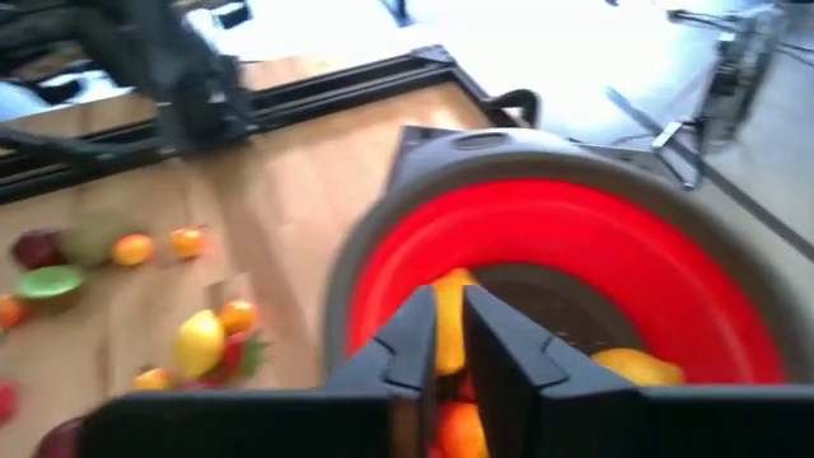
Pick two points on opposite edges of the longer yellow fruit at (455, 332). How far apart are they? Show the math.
Real size ≈ 5.7 cm
Edges: (455, 270), (455, 372)
Apparent size = 372 - 270 = 102 px
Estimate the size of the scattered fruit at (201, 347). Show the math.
Real size ≈ 4.7 cm
Edges: (184, 322), (214, 367)
Apparent size = sqrt((214 - 184)^2 + (367 - 322)^2) = 54 px
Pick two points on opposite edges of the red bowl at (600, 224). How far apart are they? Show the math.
Real size ≈ 19.1 cm
Edges: (346, 245), (773, 280)
Apparent size = sqrt((773 - 346)^2 + (280 - 245)^2) = 428 px
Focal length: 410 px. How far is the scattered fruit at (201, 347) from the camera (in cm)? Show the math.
Depth = focal length * real size / apparent size = 410 * 4.7 / 54 = 35.7 cm
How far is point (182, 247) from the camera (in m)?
0.435
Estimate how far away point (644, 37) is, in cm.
235.0
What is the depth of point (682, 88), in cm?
202.9
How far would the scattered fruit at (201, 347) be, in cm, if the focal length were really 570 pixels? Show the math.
Depth = focal length * real size / apparent size = 570 * 4.7 / 54 = 49.6 cm
